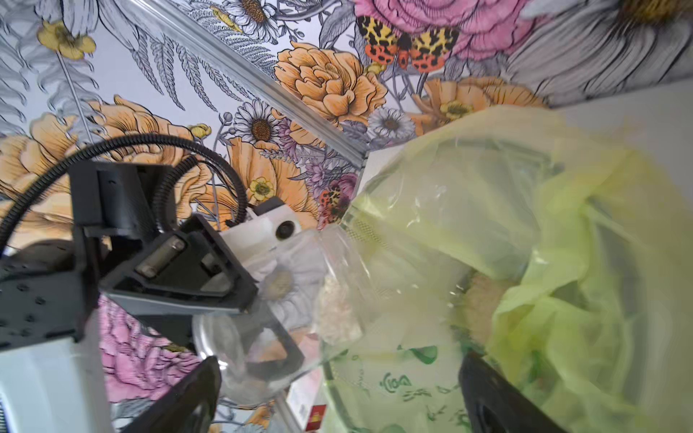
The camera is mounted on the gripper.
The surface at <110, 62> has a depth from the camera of 47 cm.
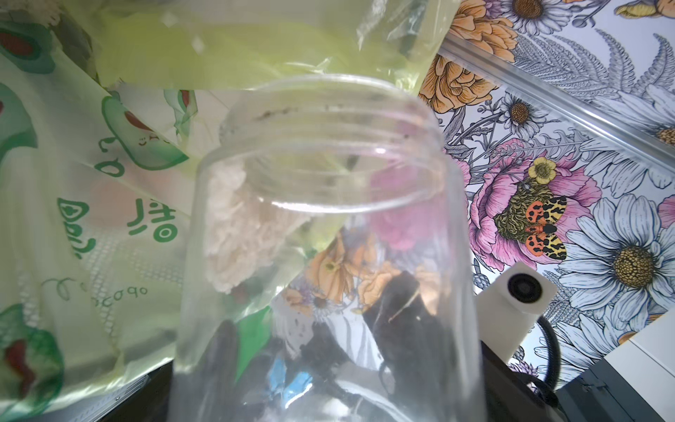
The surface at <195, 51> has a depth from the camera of 16 cm.
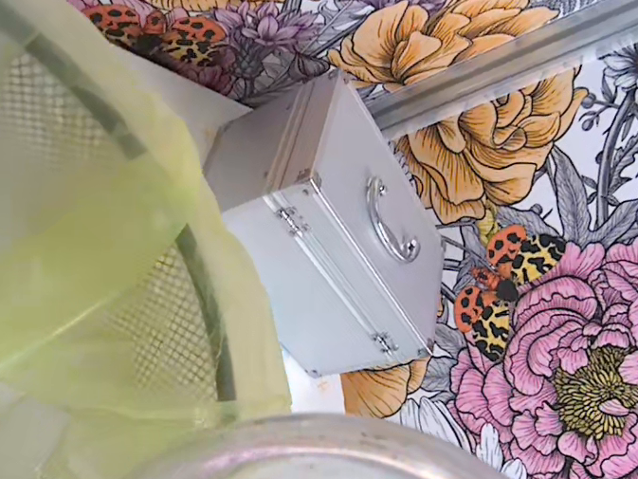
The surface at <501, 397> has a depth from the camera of 75 cm.
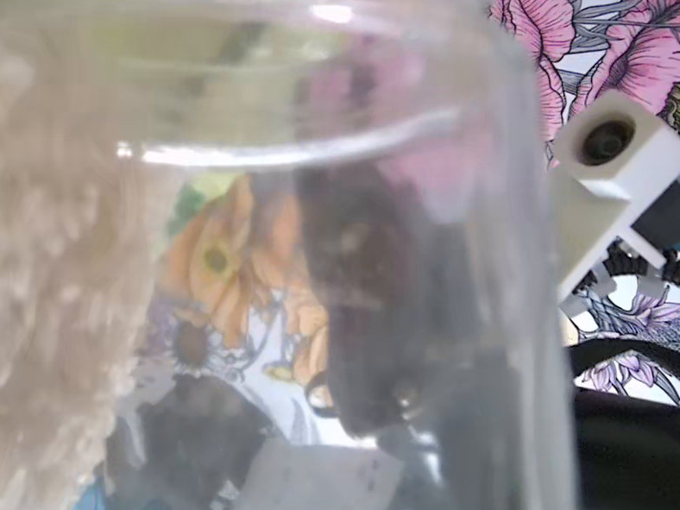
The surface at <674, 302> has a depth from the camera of 81 cm.
